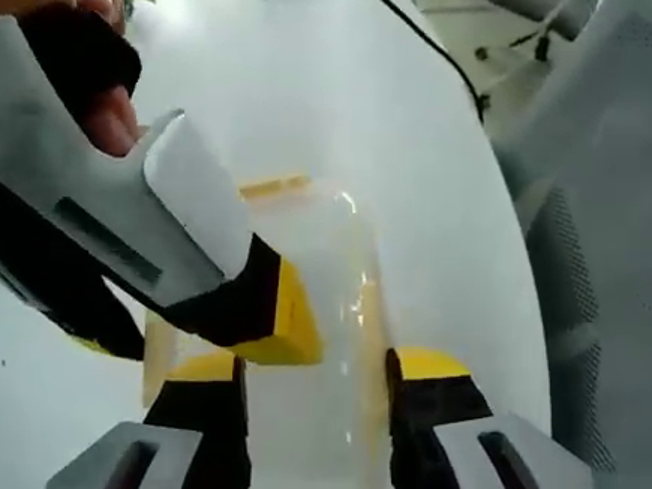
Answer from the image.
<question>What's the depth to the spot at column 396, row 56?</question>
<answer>27.5 cm, roughly.</answer>
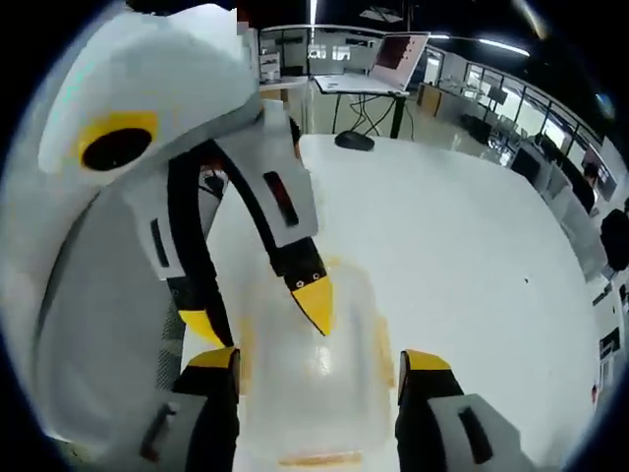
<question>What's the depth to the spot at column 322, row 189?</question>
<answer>36.6 cm, roughly.</answer>
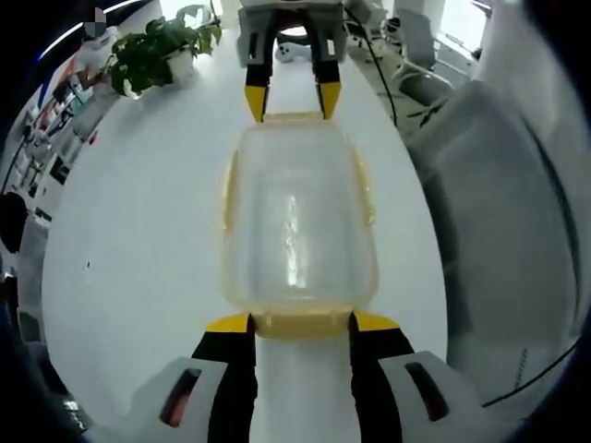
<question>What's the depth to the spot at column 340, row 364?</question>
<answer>15.7 cm, roughly.</answer>
